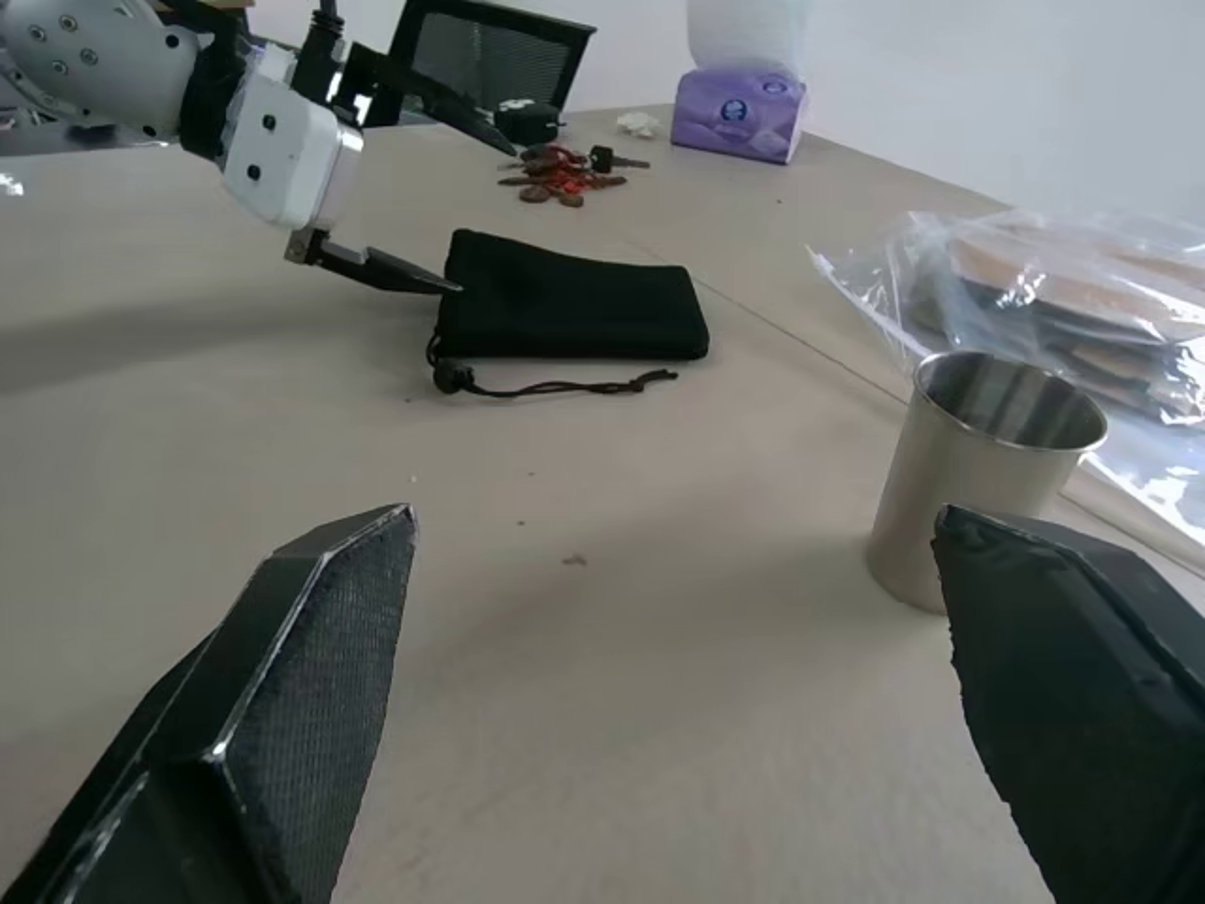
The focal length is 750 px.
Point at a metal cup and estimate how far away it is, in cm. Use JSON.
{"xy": [989, 462], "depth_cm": 23.6}
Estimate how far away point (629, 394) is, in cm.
37.3
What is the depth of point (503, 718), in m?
0.223
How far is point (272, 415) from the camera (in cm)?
33.2
